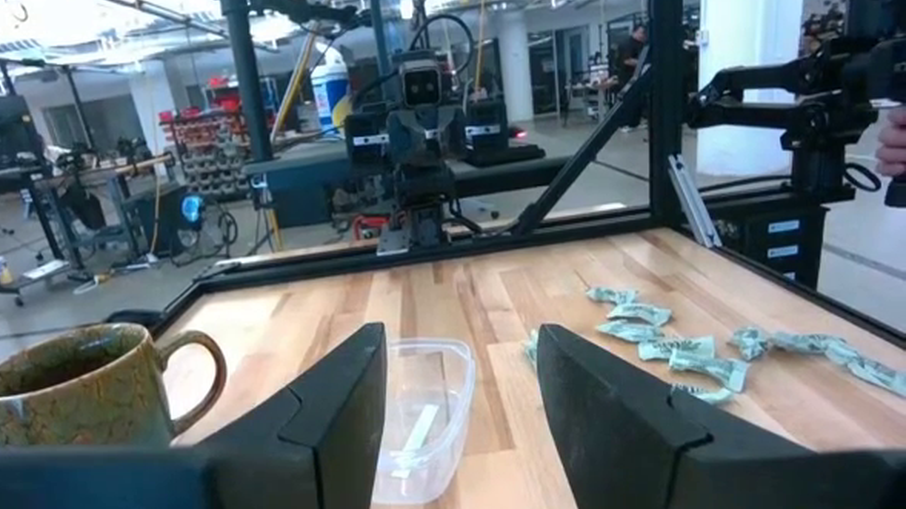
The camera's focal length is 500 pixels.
Operator: Depth reading at the brown mug in centimetres?
Robot: 28.2 centimeters.
Operator: In which direction and by how much should the end effector translate sideways to align with the brown mug in centimetres?
Robot: Looks like 20.8 centimeters to the left.
Operator: Quick one: in the hand's frame, is the brown mug up or down from the tool line, and how far in centimetres?
Robot: 11.3 centimeters down in the wrist view.
